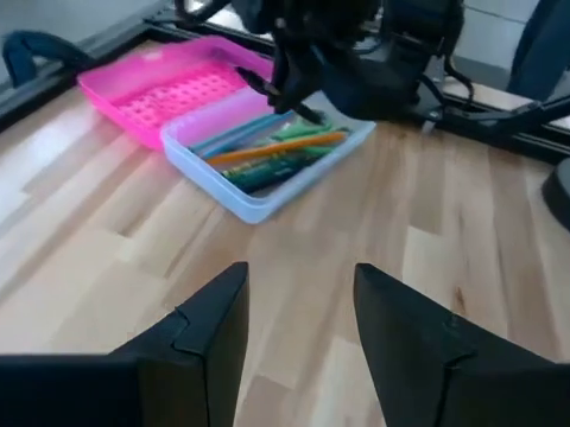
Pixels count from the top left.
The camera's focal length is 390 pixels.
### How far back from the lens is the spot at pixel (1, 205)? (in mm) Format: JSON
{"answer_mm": 312}

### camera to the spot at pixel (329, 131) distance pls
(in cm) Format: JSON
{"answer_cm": 45.8}

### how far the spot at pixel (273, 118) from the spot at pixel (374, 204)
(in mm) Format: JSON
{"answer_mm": 157}

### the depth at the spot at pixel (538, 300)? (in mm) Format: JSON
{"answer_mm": 347}

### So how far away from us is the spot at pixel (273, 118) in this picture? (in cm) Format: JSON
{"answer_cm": 45.2}

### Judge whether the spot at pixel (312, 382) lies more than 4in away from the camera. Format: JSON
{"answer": true}

